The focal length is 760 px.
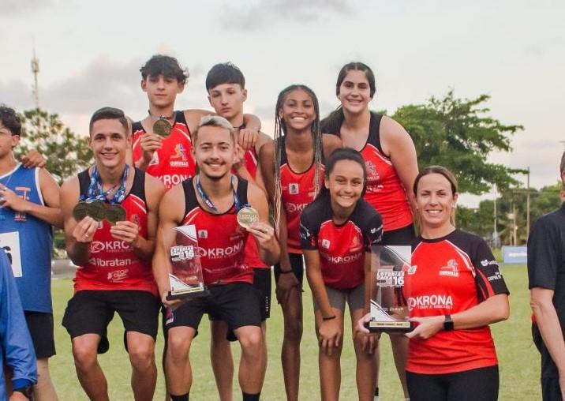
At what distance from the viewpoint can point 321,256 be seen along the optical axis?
591 cm

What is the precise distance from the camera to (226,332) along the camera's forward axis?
6473mm

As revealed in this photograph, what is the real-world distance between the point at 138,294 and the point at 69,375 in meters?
4.07

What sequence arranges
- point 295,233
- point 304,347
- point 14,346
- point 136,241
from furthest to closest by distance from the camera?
point 304,347, point 295,233, point 136,241, point 14,346

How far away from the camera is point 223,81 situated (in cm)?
658

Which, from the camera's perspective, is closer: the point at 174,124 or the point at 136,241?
the point at 136,241

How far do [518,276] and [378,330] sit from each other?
74.2 ft

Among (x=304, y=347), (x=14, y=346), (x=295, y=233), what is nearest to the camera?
(x=14, y=346)

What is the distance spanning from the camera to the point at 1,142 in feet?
19.4

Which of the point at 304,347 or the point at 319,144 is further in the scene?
the point at 304,347

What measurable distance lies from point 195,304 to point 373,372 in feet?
5.05

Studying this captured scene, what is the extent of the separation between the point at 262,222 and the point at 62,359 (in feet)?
20.7

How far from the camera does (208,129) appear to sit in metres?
5.73

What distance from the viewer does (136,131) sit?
6.57 meters

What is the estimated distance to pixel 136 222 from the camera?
228 inches

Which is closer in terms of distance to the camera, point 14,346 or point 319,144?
point 14,346

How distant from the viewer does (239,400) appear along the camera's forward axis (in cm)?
770

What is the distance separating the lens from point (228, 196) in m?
5.76

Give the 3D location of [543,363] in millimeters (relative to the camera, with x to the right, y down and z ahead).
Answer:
(1586, 991, 4617)

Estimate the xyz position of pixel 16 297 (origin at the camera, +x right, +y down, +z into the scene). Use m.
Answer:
(-1.51, 0.55, 4.32)

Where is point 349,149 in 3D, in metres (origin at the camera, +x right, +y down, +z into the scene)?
(0.52, -0.39, 5.88)

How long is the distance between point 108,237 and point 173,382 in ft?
3.94

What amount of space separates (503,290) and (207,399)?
156 inches
